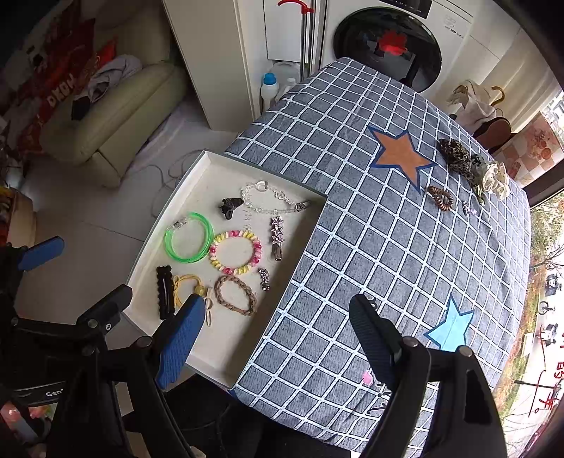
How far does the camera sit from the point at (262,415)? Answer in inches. 10.7 in
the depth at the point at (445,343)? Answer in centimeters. 26.1 cm
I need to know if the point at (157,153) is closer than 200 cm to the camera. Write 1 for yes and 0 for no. 1
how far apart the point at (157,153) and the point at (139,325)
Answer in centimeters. 110.9 cm
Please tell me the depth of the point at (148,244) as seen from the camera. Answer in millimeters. 292 mm
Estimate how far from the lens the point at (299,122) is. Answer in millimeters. 372 mm
